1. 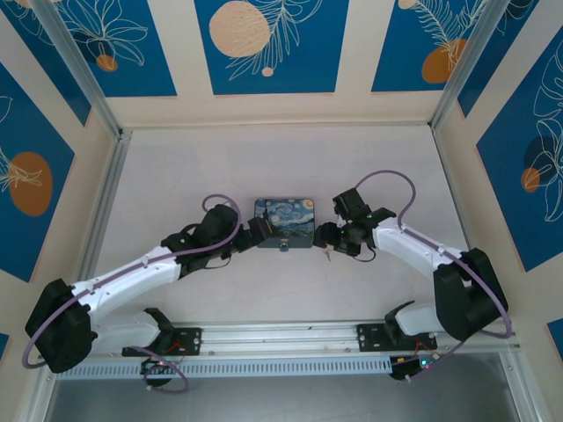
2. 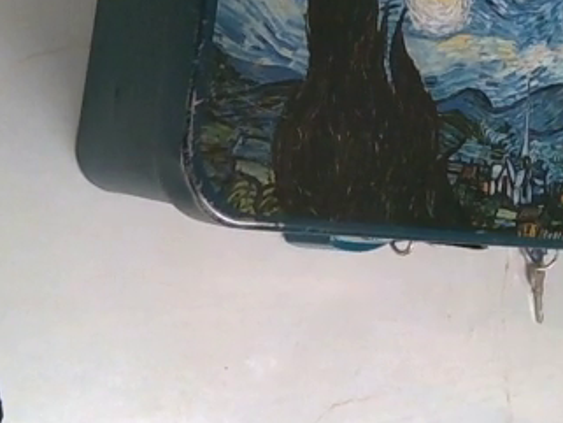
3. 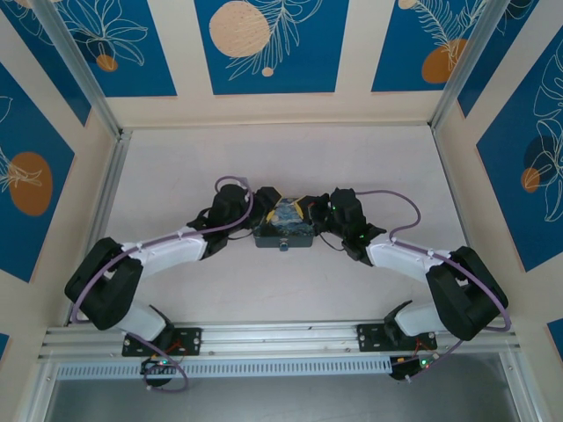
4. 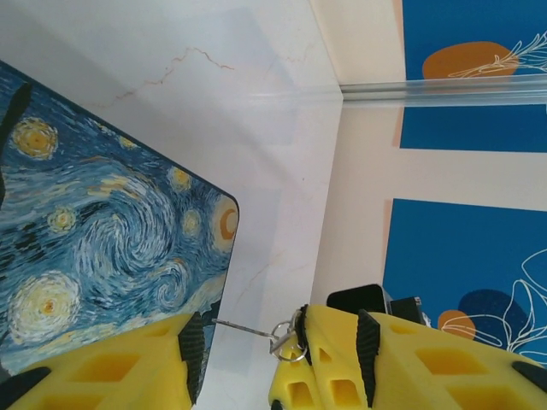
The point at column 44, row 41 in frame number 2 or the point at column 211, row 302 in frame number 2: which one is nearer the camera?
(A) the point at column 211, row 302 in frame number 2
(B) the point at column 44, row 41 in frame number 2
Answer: (B)
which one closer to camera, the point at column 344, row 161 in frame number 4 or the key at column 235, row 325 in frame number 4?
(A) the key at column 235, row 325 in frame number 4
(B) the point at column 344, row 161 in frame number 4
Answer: (A)
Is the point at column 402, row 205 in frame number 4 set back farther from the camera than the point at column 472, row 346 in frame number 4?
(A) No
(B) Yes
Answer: (B)
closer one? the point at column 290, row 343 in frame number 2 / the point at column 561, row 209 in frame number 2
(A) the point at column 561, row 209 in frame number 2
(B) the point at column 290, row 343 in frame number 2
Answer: (A)
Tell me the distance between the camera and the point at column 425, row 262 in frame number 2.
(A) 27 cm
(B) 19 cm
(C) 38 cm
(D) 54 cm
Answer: (A)
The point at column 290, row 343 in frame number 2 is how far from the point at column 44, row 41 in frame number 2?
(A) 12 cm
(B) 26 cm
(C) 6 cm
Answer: (A)
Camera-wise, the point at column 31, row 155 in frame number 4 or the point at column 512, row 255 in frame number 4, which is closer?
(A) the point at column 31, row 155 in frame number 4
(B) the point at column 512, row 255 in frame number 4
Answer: (A)
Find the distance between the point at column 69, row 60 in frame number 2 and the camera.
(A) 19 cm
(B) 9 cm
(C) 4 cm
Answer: (A)
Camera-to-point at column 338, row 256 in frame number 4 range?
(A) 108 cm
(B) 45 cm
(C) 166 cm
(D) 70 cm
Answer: (D)
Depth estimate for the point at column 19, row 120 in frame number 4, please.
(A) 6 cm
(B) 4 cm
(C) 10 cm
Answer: (C)
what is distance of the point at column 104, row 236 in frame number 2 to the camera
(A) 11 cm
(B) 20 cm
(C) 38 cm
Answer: (B)
